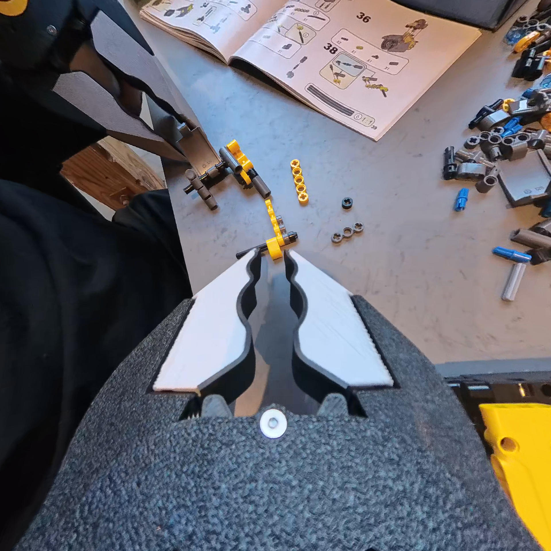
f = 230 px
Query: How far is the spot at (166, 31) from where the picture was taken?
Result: 28.1 centimetres.
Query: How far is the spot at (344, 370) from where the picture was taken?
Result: 6.8 centimetres.
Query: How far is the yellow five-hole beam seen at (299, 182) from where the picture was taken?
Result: 18.2 centimetres.
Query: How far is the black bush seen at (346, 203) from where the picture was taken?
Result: 17.0 centimetres.
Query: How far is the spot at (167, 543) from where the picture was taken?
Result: 3.7 centimetres.
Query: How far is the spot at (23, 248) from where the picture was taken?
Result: 16.2 centimetres.
